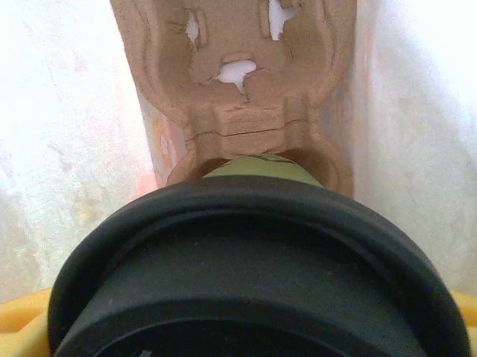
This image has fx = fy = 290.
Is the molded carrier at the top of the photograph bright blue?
No, it is brown.

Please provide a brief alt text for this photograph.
Dark rounded lid before a molded carrier

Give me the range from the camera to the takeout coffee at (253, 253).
Looks like 2.0 inches.

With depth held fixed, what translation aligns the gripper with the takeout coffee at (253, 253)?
Adjust 0.1 inches right and 1.5 inches up.

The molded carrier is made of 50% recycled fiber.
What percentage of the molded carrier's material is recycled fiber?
The molded carrier is made of 50% recycled fiber.

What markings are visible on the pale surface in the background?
The pale surface bears faint, irregular pinkish and greyish stains.

